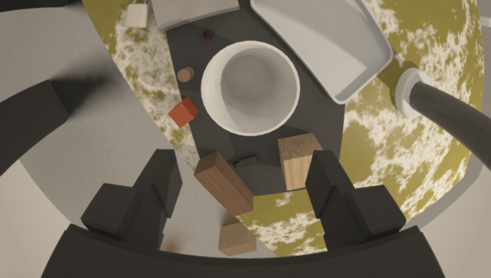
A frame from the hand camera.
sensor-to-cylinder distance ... 0.209 meters
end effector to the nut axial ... 0.167 meters
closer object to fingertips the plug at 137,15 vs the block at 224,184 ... The block
